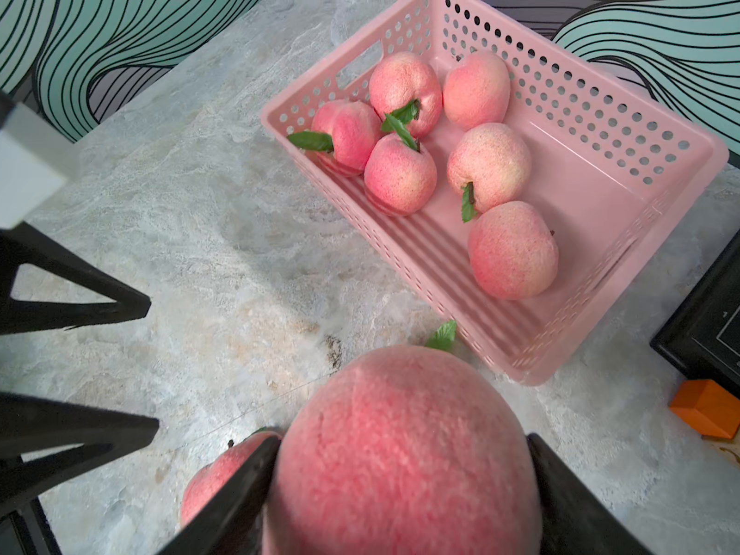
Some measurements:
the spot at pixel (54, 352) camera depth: 368 mm.
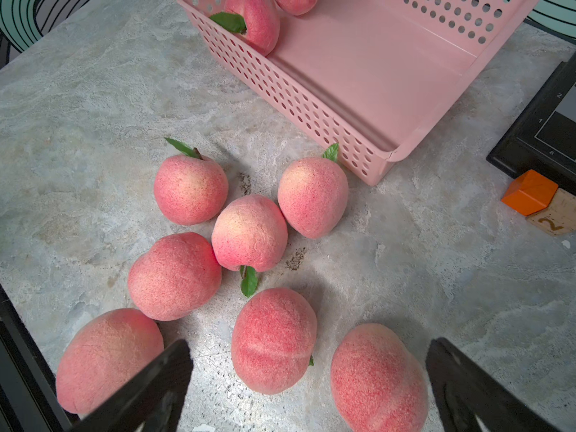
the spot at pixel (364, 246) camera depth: 266 mm.
